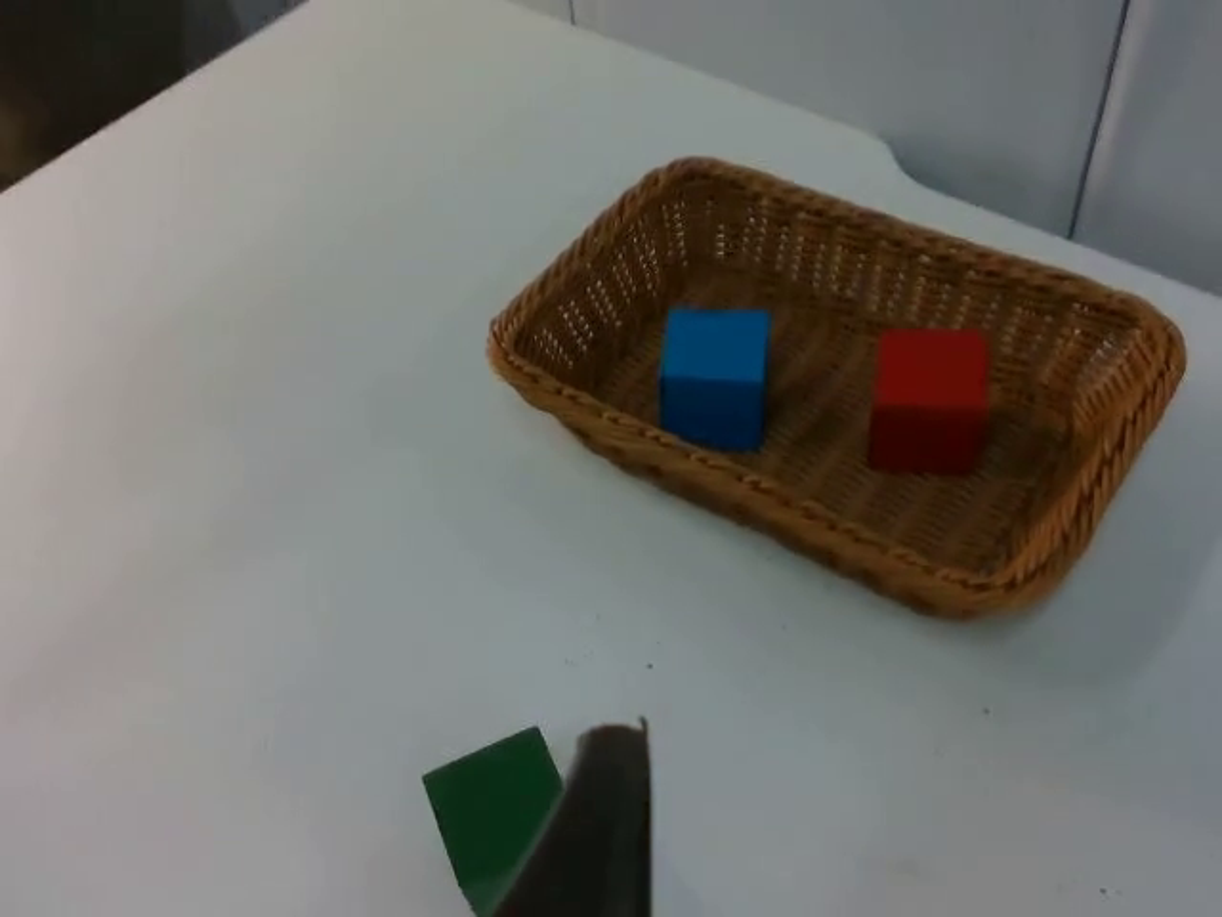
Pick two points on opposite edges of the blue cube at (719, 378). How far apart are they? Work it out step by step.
Physical span ≈ 4.9 cm
Edges: (660, 375), (765, 381)
Span in pixels = √((765 - 660)² + (381 - 375)²) = 105 px
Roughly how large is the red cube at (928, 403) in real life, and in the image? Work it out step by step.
Physical span ≈ 6.7 cm
Edges: (928, 331), (928, 472)
Span in pixels = 472 - 331 = 141 px
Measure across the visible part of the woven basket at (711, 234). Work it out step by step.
Physical span ≈ 29.2 cm
Edges: (580, 239), (1112, 494)
Span in pixels = √((1112 - 580)² + (494 - 239)²) = 590 px
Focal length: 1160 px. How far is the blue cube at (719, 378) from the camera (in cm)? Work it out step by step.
Distance = focal length × physical span / span in pixels = 1160 × 4.9 / 105 = 54.1 cm
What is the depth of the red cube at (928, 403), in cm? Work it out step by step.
Distance = focal length × physical span / span in pixels = 1160 × 6.7 / 141 = 55.1 cm
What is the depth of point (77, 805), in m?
0.52
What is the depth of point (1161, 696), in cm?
49.3
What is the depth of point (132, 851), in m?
0.50
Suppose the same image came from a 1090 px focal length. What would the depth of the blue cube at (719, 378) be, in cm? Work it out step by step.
Distance = focal length × physical span / span in pixels = 1090 × 4.9 / 105 = 50.9 cm
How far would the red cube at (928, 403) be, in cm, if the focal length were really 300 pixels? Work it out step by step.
Distance = focal length × physical span / span in pixels = 300 × 6.7 / 141 = 14.3 cm
